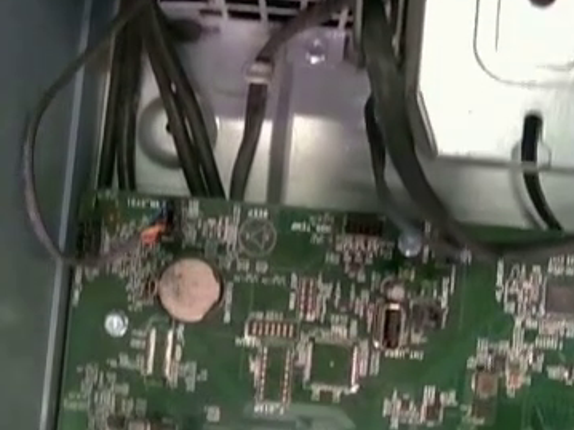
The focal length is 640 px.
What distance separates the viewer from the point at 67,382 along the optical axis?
209 millimetres

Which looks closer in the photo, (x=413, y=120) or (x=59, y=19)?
(x=413, y=120)

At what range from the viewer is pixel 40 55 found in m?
0.175

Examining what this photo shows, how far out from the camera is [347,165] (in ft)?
0.740

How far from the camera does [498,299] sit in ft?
0.690

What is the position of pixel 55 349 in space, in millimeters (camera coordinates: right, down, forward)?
(-75, 43, 204)

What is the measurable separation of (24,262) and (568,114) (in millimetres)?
145

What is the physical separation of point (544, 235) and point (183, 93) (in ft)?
0.431

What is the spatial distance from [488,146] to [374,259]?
3.41 inches

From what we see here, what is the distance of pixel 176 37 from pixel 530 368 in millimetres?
167

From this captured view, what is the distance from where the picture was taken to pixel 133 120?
0.228 metres

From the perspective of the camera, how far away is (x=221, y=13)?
21.3 cm

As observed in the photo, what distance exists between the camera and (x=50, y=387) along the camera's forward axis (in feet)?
0.664

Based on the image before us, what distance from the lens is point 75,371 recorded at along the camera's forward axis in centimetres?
20.9

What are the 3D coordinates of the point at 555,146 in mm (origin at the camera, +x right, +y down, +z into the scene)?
(55, -14, 130)

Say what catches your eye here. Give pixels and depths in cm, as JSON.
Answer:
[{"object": "green motherboard", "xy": [418, 352], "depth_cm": 21.0}]

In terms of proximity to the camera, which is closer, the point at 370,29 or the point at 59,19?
the point at 370,29

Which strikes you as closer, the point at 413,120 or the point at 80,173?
the point at 413,120
